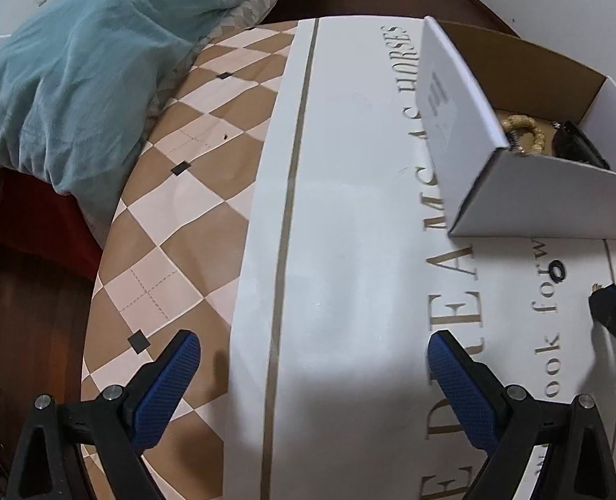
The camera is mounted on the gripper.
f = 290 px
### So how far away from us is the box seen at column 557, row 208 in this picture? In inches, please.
The camera is 3.9in from the box seen at column 557, row 208.

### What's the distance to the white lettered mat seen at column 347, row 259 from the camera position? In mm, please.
About 141mm from the camera.

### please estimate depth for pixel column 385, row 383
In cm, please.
That's 11.5cm.

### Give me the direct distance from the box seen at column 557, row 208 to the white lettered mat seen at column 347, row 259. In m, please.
I get 0.112m.

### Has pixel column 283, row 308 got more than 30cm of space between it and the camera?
nope

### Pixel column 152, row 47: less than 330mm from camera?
yep

